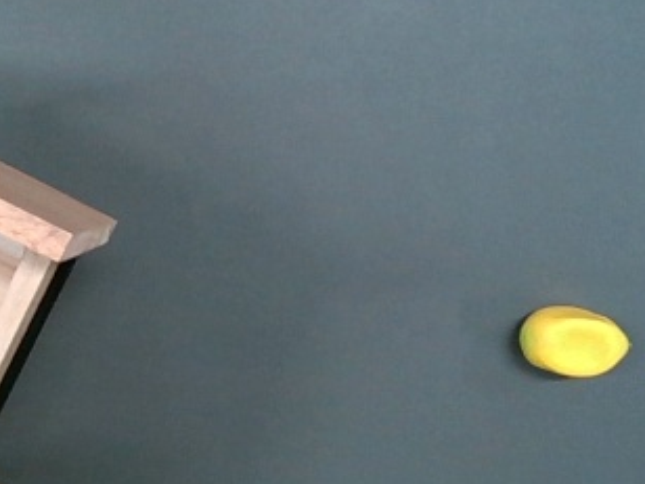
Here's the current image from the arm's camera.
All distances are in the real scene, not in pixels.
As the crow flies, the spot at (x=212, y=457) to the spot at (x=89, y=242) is 13.7 inches.
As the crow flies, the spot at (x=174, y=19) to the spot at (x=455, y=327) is 13.7 inches.
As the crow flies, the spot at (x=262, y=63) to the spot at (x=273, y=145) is 2.6 inches.
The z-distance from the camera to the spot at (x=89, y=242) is 15.7 inches.
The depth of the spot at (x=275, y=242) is 26.6 inches.
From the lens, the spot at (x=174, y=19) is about 25.3 inches away.
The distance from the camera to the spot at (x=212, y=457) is 27.2 inches.
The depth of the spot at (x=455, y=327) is 27.7 inches.
